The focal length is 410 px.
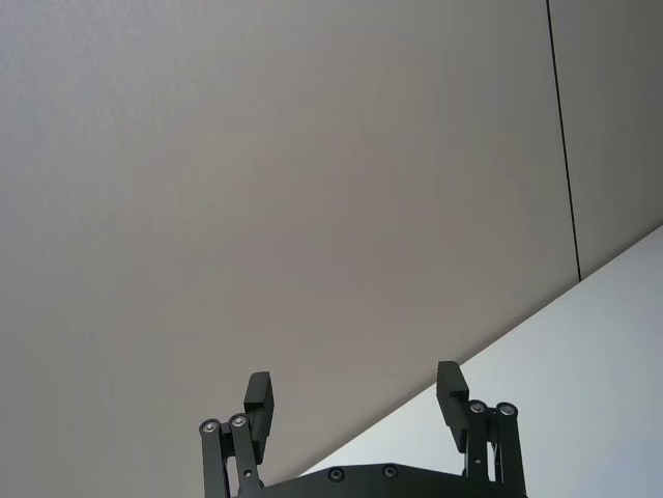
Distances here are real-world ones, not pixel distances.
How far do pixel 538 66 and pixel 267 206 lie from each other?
13.47 inches

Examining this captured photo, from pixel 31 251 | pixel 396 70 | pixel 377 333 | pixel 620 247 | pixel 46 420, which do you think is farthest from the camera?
pixel 620 247

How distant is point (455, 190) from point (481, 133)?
0.065 m

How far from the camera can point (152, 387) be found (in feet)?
1.039

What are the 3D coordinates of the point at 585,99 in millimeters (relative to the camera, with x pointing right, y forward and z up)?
(312, 493, 185)

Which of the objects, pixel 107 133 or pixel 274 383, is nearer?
pixel 107 133

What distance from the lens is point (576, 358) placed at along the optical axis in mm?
399

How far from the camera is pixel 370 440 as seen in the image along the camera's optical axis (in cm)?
36.9

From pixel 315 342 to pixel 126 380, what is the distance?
0.524 feet

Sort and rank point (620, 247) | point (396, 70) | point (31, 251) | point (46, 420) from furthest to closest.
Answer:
point (620, 247) > point (396, 70) > point (46, 420) > point (31, 251)

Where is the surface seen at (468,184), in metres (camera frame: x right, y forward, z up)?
(0.147, 0.431, 0.071)

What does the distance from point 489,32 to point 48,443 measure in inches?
20.25

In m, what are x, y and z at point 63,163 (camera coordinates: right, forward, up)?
(-0.169, 0.256, 0.055)

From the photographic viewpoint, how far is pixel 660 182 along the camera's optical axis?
62.5 centimetres

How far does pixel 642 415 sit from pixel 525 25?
38.3 centimetres

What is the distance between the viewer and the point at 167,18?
26.6cm

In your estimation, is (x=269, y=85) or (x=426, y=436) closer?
(x=269, y=85)

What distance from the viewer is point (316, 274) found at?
1.201 feet

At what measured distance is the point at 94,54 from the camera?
0.251 meters

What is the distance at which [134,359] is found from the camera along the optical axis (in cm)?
30.5

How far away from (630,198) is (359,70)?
492mm

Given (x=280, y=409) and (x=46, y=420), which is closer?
(x=46, y=420)

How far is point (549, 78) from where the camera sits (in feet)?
1.492
